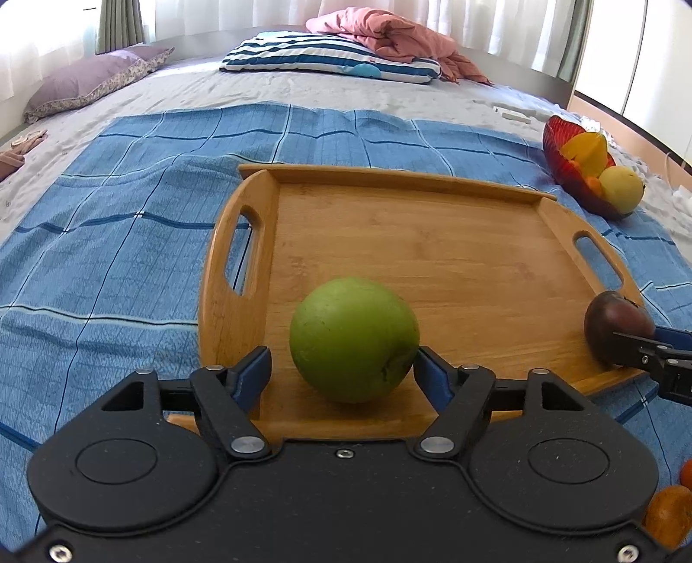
the wooden tray at (433, 243)/the dark fruit at (616, 325) closer to camera: The dark fruit
the green apple at (354, 340)/point (226, 501) closer to camera: Point (226, 501)
point (485, 498)/point (342, 90) closer to camera: Point (485, 498)
